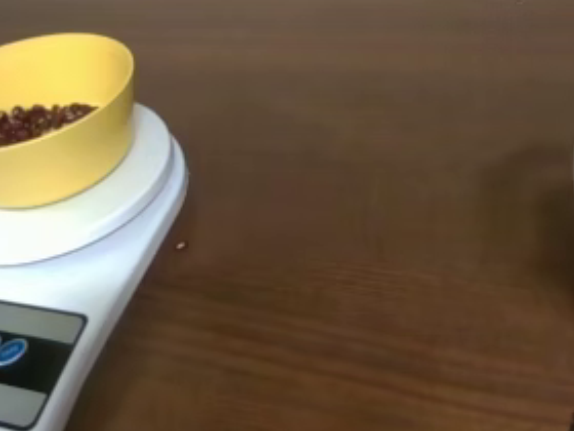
[INFO] the point at x=392, y=312 depth (from camera): 0.317 meters
[INFO] the point at x=382, y=23 vs the point at x=76, y=42 nearer: the point at x=76, y=42
[INFO] the point at x=247, y=347 camera range: 0.309 meters
